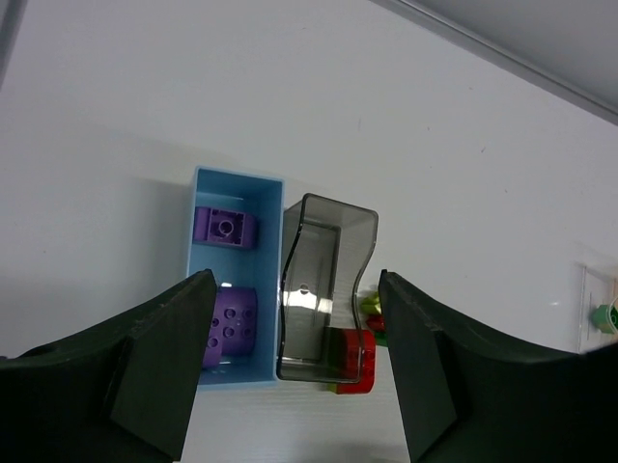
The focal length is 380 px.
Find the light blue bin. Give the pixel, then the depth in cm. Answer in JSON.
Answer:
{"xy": [209, 372], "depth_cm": 30.2}

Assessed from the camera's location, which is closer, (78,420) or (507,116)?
(78,420)

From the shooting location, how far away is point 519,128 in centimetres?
58.6

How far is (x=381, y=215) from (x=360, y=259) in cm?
9.5

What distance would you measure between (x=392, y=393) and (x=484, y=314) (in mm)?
172

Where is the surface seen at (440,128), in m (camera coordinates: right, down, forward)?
(0.174, -0.140, 0.513)

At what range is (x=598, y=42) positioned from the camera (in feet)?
2.003

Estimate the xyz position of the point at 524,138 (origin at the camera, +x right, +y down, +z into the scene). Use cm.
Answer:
(33.2, -14.6, 58.8)

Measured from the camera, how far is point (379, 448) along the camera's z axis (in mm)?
401

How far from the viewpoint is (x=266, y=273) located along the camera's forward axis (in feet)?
1.086

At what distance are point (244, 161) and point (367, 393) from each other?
262 mm

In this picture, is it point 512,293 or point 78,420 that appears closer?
point 78,420

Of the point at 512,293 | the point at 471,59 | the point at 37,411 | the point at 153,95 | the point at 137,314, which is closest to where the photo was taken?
the point at 37,411

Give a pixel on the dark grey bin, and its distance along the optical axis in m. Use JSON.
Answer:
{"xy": [323, 290], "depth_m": 0.401}

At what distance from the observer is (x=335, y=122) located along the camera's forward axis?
0.442 meters

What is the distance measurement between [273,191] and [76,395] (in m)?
0.277

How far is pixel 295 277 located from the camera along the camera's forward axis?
0.390 m

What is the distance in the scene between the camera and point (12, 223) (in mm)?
297

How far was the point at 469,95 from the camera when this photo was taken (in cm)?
54.9
